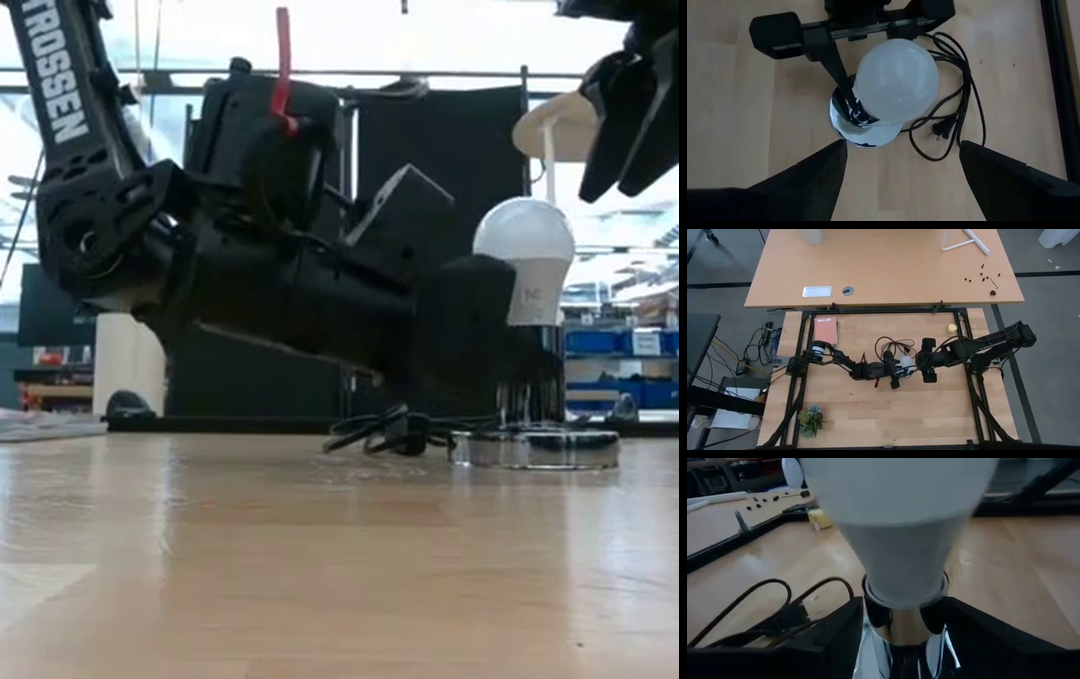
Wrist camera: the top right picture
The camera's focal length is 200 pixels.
Lining up with the globe at (896, 76) — what's the left/right and up/down move for the gripper? (in centimetres)
left 0.3, up 3.2
Are my finger tips less than 39 cm off from the disc at (862, 133)?
Yes
How far ahead of the fingertips is the globe at (896, 76), measured along the gripper's pointing direction? (in centimetres) Just the number.
3.4
